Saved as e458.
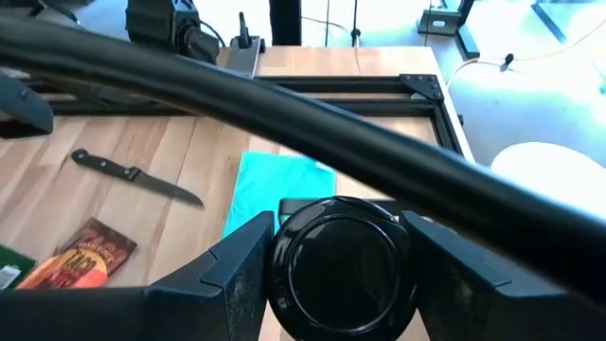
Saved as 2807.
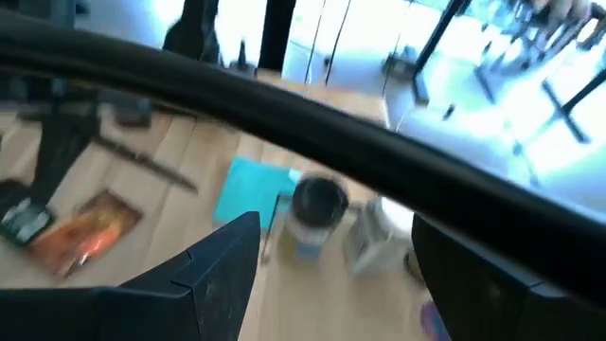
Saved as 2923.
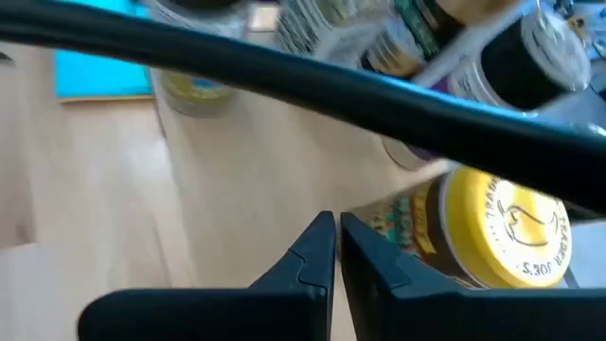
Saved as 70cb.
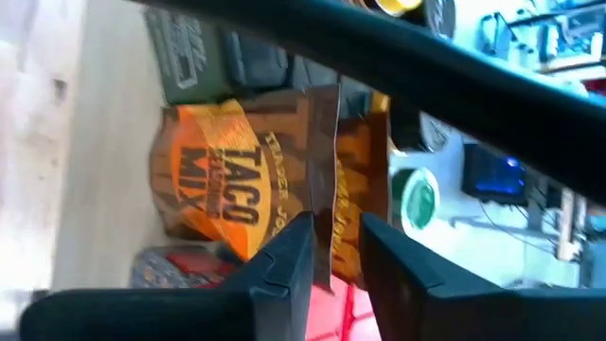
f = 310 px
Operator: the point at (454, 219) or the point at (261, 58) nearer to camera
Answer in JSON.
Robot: {"estimate": "point at (261, 58)"}
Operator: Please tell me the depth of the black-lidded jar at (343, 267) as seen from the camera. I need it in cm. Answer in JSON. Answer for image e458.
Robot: {"estimate_cm": 8.5}
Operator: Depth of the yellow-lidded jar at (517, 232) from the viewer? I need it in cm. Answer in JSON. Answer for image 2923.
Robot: {"estimate_cm": 9.8}
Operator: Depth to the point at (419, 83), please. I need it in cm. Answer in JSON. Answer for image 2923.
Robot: {"estimate_cm": 20.7}
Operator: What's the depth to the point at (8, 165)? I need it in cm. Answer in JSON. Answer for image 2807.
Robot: {"estimate_cm": 45.6}
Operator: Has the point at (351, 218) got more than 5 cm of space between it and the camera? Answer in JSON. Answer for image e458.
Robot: {"estimate": true}
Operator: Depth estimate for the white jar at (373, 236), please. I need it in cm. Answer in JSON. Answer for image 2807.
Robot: {"estimate_cm": 26.2}
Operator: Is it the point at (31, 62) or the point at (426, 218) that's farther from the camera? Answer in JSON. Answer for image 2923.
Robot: {"estimate": "point at (31, 62)"}
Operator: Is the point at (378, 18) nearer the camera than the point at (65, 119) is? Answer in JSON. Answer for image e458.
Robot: {"estimate": false}
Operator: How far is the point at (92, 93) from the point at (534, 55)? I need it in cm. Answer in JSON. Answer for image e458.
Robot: {"estimate_cm": 240.1}
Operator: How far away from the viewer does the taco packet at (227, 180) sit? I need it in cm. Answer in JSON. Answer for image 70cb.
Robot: {"estimate_cm": 12.6}
